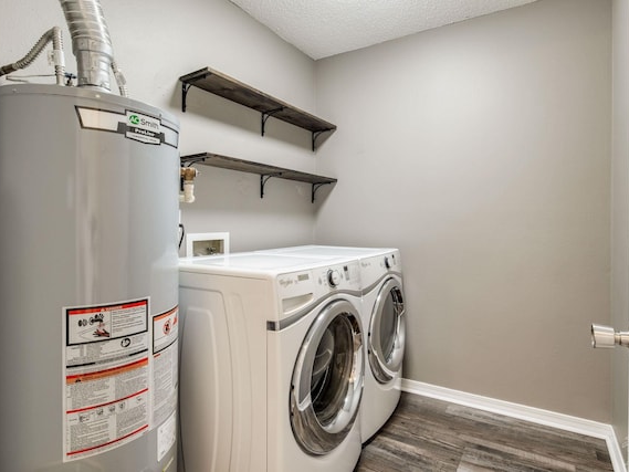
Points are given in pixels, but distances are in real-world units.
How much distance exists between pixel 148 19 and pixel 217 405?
1751mm

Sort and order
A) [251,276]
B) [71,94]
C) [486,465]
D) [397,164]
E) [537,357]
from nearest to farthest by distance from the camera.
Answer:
[71,94], [251,276], [486,465], [537,357], [397,164]

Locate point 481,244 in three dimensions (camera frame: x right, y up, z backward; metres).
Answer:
(1.07, -0.06, -2.15)

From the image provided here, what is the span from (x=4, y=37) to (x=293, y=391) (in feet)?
5.20

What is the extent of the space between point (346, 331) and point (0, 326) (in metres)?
1.20

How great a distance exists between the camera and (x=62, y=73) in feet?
3.53

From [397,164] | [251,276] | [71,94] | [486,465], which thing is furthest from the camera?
[397,164]

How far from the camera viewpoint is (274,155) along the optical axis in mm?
2438

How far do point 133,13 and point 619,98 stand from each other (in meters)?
2.33

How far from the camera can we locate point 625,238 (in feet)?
4.74

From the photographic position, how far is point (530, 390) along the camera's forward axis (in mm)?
2008

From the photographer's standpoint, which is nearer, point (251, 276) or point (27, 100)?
point (27, 100)

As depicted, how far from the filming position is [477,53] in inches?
84.6

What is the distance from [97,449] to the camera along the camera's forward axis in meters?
0.92

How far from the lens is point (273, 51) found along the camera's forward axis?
2407 millimetres

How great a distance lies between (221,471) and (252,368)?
0.43 m

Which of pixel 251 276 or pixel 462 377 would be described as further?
pixel 462 377

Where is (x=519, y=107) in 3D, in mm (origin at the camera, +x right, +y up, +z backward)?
(1239, 775, -2022)

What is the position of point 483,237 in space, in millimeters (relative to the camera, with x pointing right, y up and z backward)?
(1082, -7, -2143)

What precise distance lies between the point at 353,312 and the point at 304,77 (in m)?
2.00

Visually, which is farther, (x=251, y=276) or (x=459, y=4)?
(x=459, y=4)

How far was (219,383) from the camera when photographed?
4.19ft

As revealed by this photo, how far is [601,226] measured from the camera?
1819 millimetres
